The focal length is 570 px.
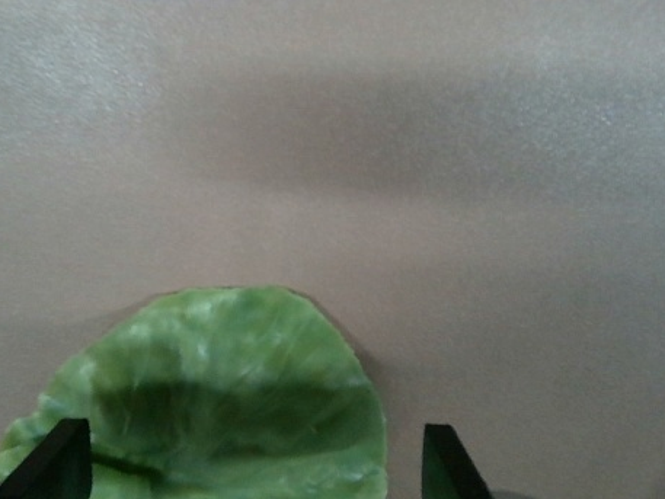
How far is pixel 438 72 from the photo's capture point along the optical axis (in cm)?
15.3

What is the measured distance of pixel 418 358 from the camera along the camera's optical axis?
17.4cm

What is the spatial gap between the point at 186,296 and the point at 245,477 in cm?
5.7

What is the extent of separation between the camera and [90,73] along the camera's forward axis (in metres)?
0.145

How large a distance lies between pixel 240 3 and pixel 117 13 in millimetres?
32

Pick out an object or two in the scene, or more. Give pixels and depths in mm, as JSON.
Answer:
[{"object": "lettuce", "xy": [217, 434], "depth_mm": 164}]

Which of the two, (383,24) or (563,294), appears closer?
(383,24)

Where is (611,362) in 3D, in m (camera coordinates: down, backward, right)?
(0.035, -0.180, 0.086)

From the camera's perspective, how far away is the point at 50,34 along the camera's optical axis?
5.55 inches

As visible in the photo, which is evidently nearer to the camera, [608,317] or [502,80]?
[502,80]

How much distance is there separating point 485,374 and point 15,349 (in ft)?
0.468

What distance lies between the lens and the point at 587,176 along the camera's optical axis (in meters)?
0.164

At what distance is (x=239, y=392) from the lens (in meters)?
0.161

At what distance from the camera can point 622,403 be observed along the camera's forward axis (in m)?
0.185

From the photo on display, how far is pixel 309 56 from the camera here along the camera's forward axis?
0.149 meters

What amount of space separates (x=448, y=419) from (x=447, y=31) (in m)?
0.116

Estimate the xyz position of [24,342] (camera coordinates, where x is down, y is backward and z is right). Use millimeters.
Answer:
(28, -162, -92)
